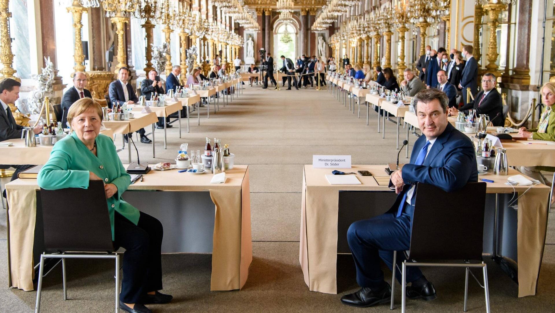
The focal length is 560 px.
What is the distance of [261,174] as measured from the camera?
677 cm

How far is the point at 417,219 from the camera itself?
271 cm

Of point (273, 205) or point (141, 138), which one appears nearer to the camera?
point (273, 205)

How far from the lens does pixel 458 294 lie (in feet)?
10.8

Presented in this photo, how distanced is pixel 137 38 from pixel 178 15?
9.13ft

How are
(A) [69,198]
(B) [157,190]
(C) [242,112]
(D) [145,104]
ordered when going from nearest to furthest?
(A) [69,198] → (B) [157,190] → (D) [145,104] → (C) [242,112]

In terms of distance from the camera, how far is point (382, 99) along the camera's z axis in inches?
385

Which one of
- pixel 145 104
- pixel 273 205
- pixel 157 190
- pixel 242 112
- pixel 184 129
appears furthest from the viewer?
pixel 242 112

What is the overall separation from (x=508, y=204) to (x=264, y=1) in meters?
36.6

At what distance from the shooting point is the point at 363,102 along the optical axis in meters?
17.8

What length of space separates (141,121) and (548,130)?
15.0 feet

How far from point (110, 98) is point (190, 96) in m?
2.27

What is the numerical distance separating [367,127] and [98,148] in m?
8.71

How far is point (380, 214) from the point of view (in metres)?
3.89

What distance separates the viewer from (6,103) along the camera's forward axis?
5359 millimetres

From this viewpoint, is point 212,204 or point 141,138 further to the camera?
point 141,138

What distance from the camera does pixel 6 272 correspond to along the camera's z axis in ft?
11.9

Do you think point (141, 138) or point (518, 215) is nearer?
point (518, 215)

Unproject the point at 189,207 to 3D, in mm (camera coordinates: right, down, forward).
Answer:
(-617, 359, 3936)

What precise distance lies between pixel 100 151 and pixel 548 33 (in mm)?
8957

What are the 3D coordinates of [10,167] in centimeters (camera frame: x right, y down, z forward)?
(-250, 10, 525)

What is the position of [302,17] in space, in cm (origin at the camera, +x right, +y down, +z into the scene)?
(172, -967, 3906)

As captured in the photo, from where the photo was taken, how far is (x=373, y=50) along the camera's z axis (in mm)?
24406
